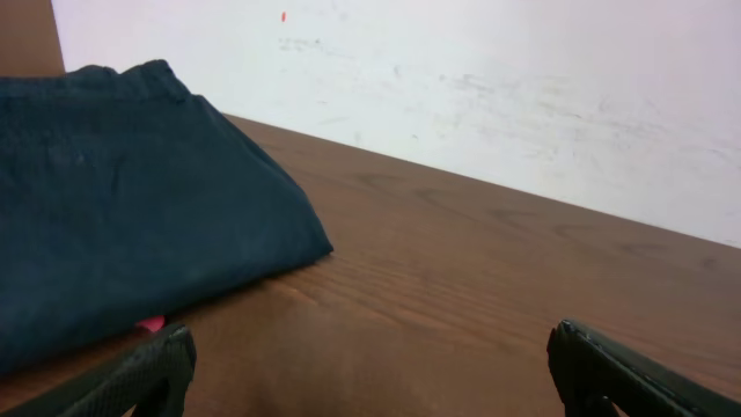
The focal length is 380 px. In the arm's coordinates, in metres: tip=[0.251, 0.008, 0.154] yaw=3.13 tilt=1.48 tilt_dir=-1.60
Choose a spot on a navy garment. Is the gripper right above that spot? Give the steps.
Navy garment: at (155, 213)
Going straight down, the gripper lands: below the picture
Offset right in the picture ~ -0.128 m
Offset up in the picture ~ 0.148 m
Picture right, in the arm's axes = (cos(yaw), sin(yaw)) = (cos(3.13), sin(3.13)) = (-1.000, 0.012)
Picture up, in the arm's axes = (-sin(yaw), cos(yaw)) = (-0.012, -1.000)
Move = offset right * picture right + offset up * picture up = -0.128 * (-1.000, 0.012) + 0.148 * (-0.012, -1.000) = (0.126, -0.150) m
Goal = tip + move = (0.251, 0.008) + (0.126, -0.150) = (0.377, -0.142) m
Length of the move = sqrt(0.126**2 + (-0.150)**2) = 0.196 m
Lined up (within 0.02 m)? 0.196 >= 0.02, so no
